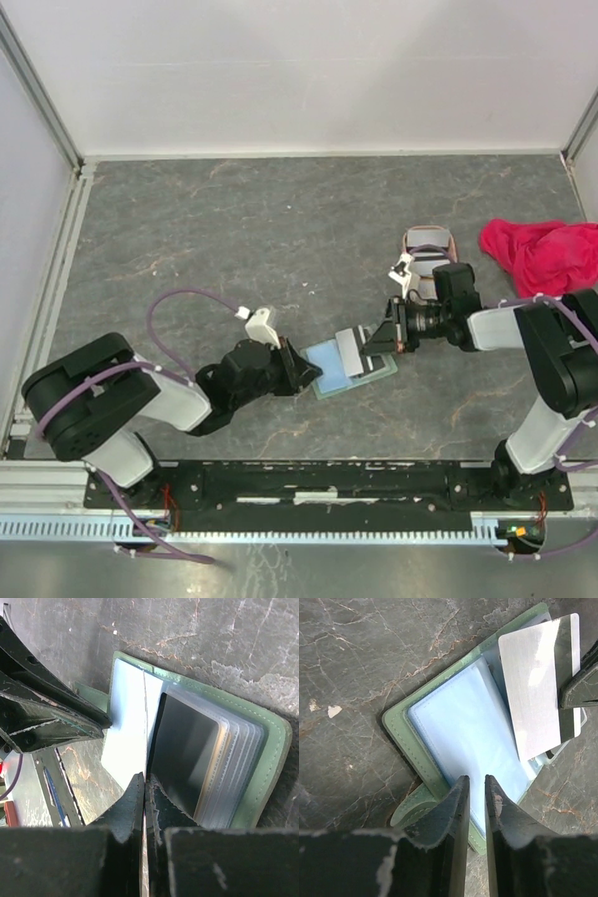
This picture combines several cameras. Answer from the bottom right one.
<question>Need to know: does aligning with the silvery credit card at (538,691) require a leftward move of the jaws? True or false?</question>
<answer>false</answer>
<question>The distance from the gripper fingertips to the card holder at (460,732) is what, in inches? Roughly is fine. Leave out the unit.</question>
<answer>1</answer>
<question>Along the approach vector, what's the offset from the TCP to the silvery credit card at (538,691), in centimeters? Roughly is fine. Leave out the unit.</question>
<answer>6</answer>
